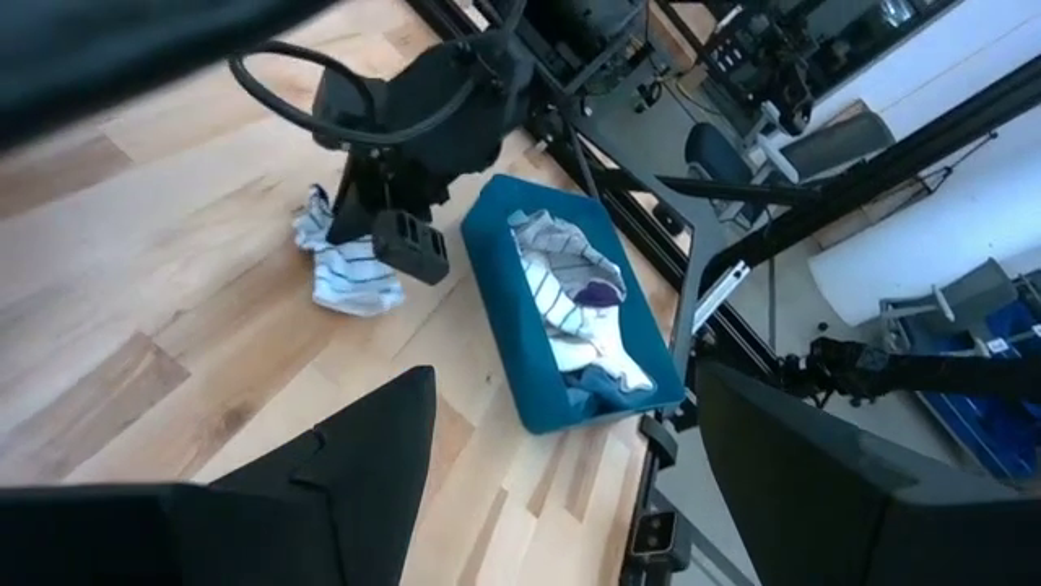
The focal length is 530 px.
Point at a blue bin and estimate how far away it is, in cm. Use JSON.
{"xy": [511, 194], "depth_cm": 54.8}
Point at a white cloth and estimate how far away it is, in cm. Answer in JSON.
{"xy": [360, 290], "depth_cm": 41.4}
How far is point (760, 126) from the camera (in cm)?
195.8
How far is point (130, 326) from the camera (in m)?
0.313
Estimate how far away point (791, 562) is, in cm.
7.7
